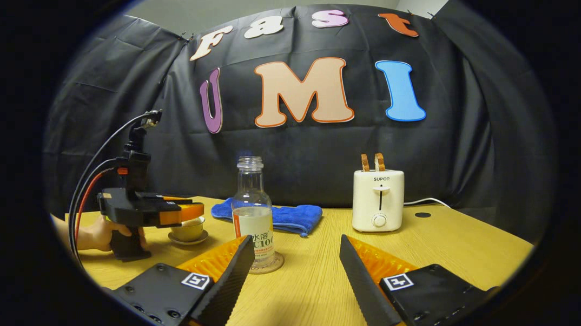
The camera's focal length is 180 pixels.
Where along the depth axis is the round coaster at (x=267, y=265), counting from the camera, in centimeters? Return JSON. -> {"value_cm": 23.1}
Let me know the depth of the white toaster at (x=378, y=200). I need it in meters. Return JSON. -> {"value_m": 0.321}
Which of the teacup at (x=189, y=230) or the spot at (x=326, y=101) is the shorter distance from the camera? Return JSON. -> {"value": "teacup at (x=189, y=230)"}
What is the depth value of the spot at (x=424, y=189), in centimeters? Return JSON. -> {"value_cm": 48.5}
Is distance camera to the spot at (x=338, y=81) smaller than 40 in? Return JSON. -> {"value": true}
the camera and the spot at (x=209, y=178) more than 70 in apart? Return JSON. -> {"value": false}
